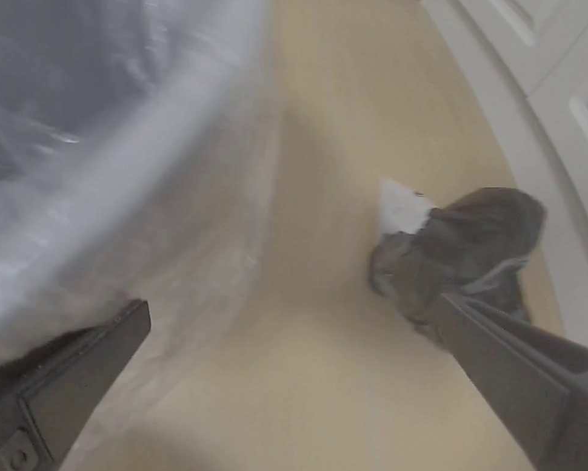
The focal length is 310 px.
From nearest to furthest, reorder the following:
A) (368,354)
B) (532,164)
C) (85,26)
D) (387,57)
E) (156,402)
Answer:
(85,26), (156,402), (368,354), (532,164), (387,57)

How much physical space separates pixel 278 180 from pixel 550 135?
33.3 cm

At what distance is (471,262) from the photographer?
0.169 m

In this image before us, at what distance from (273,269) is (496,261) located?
0.185m

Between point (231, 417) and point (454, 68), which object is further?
point (454, 68)

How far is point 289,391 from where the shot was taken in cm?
25.8

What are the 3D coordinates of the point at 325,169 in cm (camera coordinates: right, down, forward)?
(3.5, -7.1, 33.9)

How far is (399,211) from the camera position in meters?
0.274

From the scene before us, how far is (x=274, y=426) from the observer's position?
24.6 centimetres

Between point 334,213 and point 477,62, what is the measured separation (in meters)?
0.379

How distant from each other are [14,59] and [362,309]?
339 mm

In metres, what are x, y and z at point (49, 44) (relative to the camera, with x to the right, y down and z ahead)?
(-0.162, -0.113, 0.144)

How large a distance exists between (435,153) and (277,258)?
0.813 feet

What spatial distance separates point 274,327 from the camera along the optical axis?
0.900 feet

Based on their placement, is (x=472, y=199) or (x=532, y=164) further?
(x=532, y=164)

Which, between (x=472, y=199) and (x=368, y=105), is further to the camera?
(x=368, y=105)

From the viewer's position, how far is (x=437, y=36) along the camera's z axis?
0.500 m

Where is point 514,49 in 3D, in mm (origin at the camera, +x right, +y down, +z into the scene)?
(313, -235, 327)

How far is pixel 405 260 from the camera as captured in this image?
223 mm

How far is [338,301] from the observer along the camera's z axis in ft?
0.958

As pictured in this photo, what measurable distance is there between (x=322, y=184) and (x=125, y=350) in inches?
10.78

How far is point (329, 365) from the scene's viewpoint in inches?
10.68

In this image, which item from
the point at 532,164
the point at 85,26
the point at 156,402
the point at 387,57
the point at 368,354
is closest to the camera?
the point at 85,26
